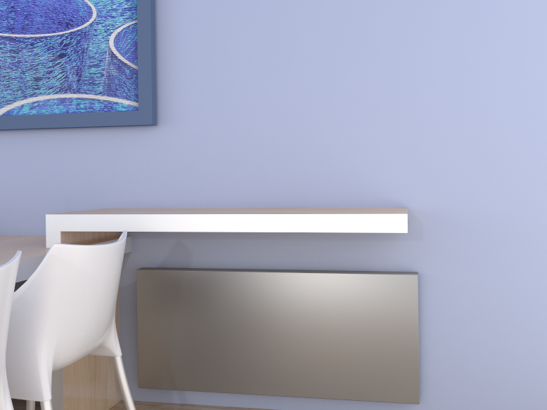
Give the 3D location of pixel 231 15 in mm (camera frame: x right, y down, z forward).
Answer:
(-175, -795, 2584)

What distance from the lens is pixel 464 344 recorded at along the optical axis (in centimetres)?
244

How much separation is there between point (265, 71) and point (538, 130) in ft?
3.60

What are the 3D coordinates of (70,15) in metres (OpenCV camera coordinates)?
(-0.87, -0.81, 2.66)

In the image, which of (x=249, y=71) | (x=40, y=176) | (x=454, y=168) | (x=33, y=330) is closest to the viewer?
(x=33, y=330)

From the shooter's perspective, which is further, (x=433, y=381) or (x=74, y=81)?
(x=74, y=81)

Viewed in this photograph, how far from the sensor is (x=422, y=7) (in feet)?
7.93

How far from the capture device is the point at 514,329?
7.88 feet

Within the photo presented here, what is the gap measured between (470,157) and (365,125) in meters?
0.42

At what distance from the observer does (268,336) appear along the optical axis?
8.29 ft

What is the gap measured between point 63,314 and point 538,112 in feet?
5.97

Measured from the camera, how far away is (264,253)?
2.60 metres

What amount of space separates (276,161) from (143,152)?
0.59 metres

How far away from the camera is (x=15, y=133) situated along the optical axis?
282 cm

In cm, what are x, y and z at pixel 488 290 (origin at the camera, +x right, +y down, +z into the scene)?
(83, 33, 241)

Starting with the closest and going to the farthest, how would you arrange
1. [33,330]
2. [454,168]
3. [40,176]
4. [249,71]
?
[33,330] < [454,168] < [249,71] < [40,176]

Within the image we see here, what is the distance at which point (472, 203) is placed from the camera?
7.92ft

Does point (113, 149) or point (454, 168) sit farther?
point (113, 149)

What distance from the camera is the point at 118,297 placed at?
274cm

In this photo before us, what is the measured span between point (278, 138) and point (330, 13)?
0.55 meters

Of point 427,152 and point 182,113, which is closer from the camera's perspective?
point 427,152

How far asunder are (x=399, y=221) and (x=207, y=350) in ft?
3.41

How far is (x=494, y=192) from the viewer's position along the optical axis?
7.85 feet
